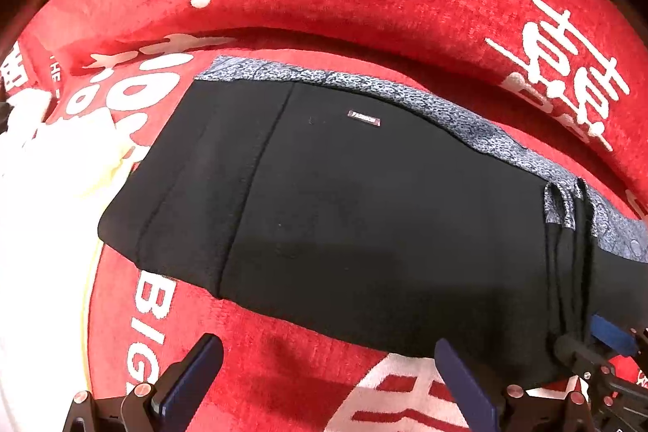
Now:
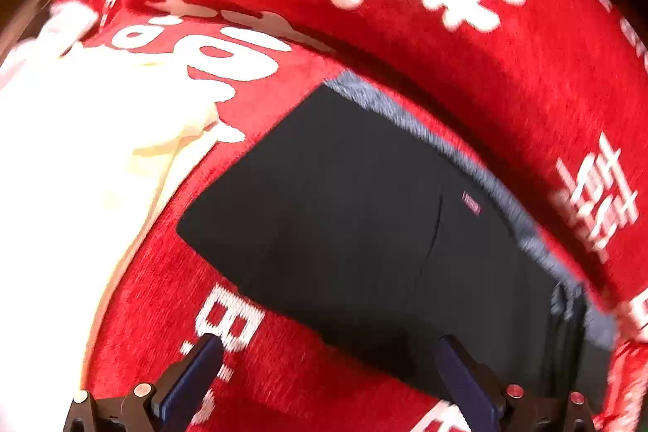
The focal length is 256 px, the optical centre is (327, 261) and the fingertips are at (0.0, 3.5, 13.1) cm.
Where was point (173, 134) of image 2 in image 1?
[100, 173]
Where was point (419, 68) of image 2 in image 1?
[289, 18]
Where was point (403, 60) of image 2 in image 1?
[273, 18]
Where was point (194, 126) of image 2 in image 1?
[112, 160]
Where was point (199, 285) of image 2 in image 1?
[132, 272]
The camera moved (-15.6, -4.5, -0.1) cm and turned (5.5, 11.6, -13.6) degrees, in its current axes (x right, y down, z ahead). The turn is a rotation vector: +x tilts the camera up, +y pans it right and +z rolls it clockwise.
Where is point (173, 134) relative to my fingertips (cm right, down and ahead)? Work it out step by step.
In image 1: (100, 173)
Lens distortion: too large to triangulate
Depth ≈ 13.7 cm
Right of the camera ≈ -10.6 cm
Down from the camera ≈ -8.7 cm
Offset = (right, down, depth) - fingertips = (-10.6, -8.7, 13.7) - (0.0, 3.5, 13.1) = (-10.6, -12.2, 0.6) cm
Between the fingers? no
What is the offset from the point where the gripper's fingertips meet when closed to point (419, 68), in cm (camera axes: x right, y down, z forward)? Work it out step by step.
In image 1: (289, 18)
Lens distortion: too large to triangulate
Depth ≈ 19.1 cm
Right of the camera ≈ 9.3 cm
Down from the camera ≈ -19.4 cm
Offset = (right, down, depth) - fingertips = (9.3, -19.4, 19.1) - (0.0, 3.5, 13.1) = (9.3, -22.9, 6.0) cm
Between the fingers? no
